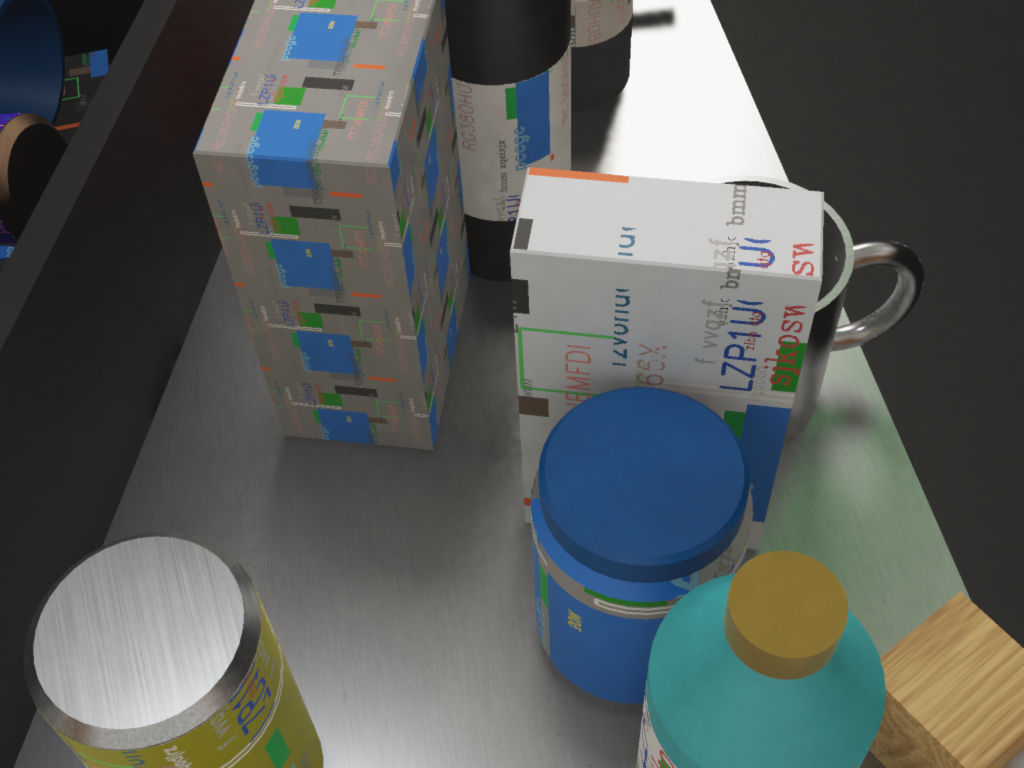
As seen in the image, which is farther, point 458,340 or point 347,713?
point 458,340

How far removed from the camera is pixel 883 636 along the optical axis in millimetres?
478

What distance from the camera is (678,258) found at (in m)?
0.379

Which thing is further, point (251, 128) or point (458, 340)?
point (458, 340)

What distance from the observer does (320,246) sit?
43.9 cm

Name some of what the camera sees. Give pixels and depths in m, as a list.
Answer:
- box (664, 303): 0.391 m
- jar (631, 528): 0.388 m

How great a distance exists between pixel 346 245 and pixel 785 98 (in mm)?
652

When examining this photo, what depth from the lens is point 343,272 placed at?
1.473 feet

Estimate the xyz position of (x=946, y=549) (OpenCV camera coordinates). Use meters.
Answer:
(0.168, 0.064, 0.499)

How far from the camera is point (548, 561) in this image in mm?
410

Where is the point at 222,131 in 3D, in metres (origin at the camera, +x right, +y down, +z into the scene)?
(-0.093, -0.081, 0.416)

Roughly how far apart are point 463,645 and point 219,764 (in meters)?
0.133

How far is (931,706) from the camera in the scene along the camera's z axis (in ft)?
1.359

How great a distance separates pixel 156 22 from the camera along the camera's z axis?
51.7 centimetres

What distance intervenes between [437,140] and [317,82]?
64 mm

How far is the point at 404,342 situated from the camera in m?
0.477

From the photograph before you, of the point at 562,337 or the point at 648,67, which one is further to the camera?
the point at 648,67

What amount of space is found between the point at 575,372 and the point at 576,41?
0.822 feet
